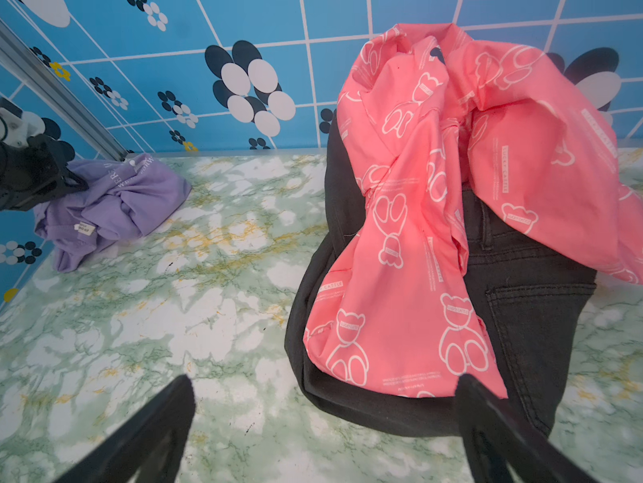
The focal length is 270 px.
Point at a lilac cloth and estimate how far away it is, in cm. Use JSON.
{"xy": [131, 198], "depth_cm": 48.4}
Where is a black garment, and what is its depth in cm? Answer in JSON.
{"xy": [530, 289], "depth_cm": 25.7}
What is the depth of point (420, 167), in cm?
24.1
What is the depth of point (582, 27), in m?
0.335
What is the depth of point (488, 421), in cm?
7.8
